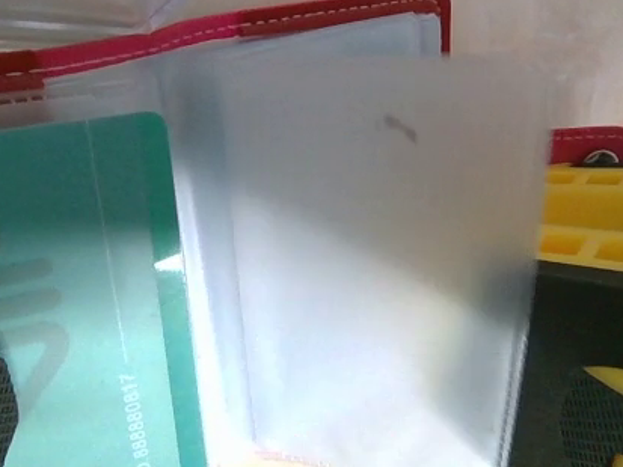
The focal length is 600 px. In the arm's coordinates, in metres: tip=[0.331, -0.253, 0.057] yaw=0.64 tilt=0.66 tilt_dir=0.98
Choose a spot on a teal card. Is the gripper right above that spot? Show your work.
Teal card: pixel (20, 246)
Spot straight below the gripper: (187, 308)
Gap right in the picture ≈ -0.032 m
Gap up in the picture ≈ 0.022 m
Picture right, in the arm's axes = (cos(yaw), sin(yaw)) = (cos(0.64), sin(0.64)) = (0.802, 0.597)
Picture up, in the arm's axes = (-sin(yaw), cos(yaw)) = (-0.597, 0.802)
Move = gap right × picture right + gap up × picture up = -0.032 × (0.802, 0.597) + 0.022 × (-0.597, 0.802) = (-0.039, -0.001) m
Goal = tip + move = (0.331, -0.253) + (-0.039, -0.001) = (0.292, -0.254) m
Distance to move = √((-0.039)² + (-0.001)²) = 0.039 m
Lined up (within 0.02 m)? 0.039 ≥ 0.02, so no
